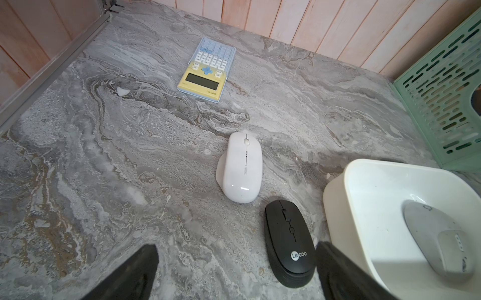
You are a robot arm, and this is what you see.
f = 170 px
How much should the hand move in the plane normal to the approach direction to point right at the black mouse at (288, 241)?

64 millimeters right; 95 millimeters down.

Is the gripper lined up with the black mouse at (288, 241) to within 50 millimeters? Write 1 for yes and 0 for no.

0

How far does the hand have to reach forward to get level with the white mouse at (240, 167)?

141 millimeters.

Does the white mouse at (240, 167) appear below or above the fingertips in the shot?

Above.

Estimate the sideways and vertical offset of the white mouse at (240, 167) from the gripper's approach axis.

6 millimeters right; 35 millimeters down.

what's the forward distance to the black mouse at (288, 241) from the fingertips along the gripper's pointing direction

76 millimeters.

